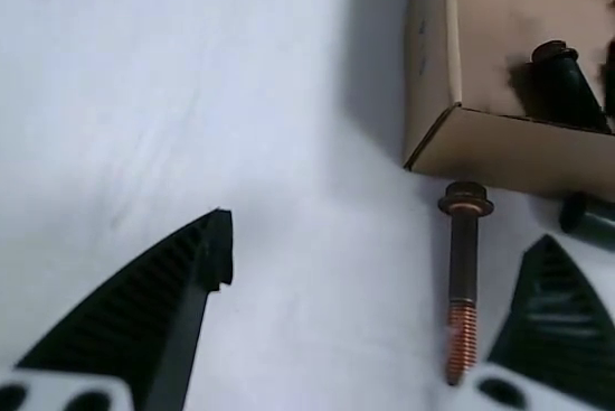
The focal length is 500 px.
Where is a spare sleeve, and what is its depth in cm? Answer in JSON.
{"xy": [592, 217], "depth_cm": 19.6}
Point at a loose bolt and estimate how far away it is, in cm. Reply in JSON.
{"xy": [461, 278], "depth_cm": 18.5}
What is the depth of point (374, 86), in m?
0.240
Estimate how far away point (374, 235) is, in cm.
20.1
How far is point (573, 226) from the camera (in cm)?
19.8
